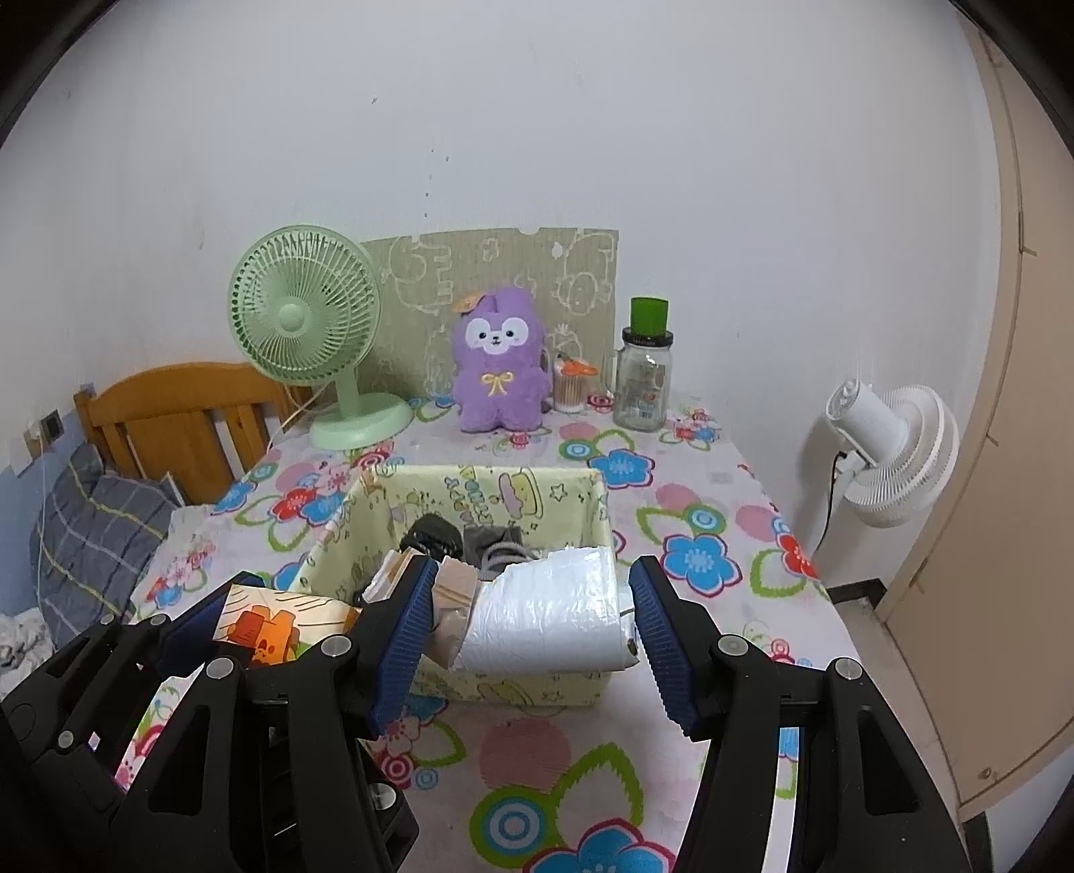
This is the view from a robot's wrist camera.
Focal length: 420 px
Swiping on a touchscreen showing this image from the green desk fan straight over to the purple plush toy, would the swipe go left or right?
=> right
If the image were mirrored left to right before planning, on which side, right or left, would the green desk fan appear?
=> right
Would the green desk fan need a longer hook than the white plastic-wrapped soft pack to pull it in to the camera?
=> yes
